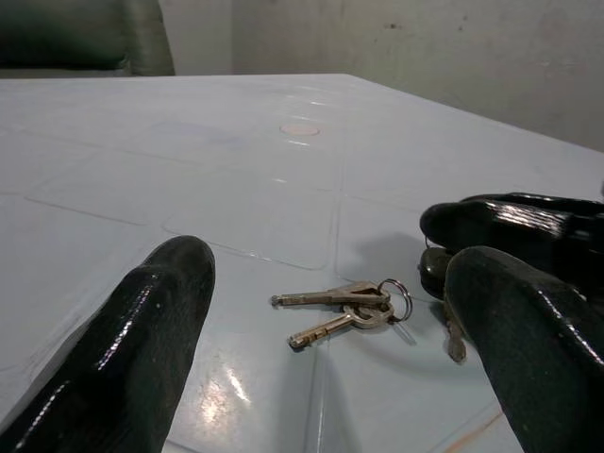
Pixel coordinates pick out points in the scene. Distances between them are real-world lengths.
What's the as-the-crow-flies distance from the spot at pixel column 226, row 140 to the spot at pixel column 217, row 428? 30.6 cm
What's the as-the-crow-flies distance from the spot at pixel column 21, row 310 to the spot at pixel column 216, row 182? 15.6 cm
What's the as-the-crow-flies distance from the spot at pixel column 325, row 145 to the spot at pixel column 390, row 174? 8.7 cm
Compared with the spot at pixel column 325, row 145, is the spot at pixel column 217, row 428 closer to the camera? yes
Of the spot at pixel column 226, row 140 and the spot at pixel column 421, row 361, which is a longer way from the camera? the spot at pixel column 226, row 140
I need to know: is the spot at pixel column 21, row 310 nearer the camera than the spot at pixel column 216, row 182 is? yes
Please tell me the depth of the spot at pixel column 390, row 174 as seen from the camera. 34.3 cm
